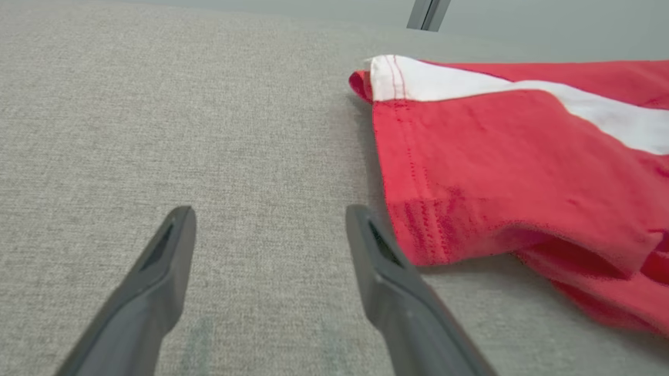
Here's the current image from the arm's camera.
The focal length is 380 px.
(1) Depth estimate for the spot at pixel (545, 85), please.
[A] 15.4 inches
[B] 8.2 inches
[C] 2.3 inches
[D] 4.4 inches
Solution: B
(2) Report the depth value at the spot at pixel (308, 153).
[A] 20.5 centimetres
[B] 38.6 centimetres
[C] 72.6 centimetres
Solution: A
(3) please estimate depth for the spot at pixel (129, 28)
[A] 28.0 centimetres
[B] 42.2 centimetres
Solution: A
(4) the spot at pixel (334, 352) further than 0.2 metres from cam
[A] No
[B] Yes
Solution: A
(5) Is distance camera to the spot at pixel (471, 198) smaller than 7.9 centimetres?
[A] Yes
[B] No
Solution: B
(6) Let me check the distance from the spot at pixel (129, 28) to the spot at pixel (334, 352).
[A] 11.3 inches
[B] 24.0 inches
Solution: A
